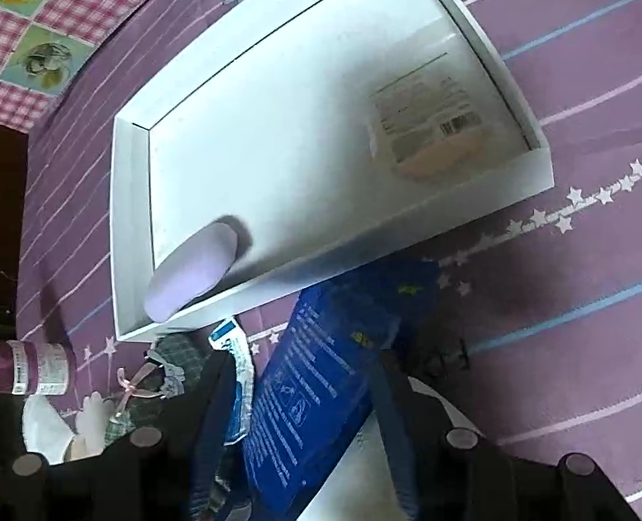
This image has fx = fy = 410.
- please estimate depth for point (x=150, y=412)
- 18.4 centimeters
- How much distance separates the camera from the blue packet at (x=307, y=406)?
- 15.3 centimeters
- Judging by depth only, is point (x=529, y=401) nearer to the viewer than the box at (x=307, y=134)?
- Yes
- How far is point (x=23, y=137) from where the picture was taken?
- 58.1 centimeters
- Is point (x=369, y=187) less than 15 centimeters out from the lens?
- No
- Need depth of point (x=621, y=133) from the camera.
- 13.9 centimeters
